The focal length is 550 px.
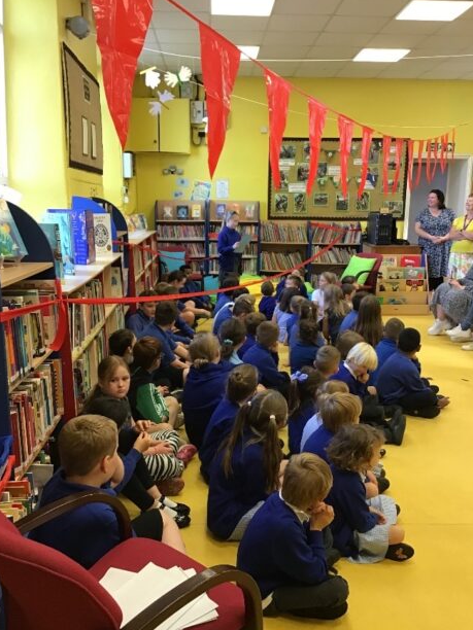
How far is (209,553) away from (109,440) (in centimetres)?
89

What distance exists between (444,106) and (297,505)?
886 centimetres

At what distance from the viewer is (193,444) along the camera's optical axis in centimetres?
336

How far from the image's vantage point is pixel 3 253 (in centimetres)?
234

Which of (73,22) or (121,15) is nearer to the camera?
(121,15)

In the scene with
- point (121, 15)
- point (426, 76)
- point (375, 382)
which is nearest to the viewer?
point (121, 15)

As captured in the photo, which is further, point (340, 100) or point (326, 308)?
point (340, 100)

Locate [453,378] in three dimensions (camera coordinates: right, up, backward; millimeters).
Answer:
(1952, -569, -4971)

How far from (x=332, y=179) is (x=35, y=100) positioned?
6008 millimetres

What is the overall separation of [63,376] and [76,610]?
5.76 feet

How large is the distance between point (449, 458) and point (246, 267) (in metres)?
5.99

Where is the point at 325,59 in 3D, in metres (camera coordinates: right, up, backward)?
(1.24, 3.59, -7.76)

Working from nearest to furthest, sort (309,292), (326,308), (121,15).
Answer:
(121,15)
(326,308)
(309,292)

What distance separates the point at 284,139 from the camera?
9.14 m

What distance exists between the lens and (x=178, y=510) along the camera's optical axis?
266 cm

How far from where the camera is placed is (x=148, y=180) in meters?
9.12

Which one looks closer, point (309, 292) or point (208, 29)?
point (208, 29)

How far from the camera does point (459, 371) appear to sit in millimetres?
5170

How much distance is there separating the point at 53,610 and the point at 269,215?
336 inches

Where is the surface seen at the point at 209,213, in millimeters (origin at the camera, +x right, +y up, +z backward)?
(-427, 1615, -8800)

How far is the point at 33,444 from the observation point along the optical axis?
7.57 ft

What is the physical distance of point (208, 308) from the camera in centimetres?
713

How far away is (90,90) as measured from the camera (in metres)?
5.09
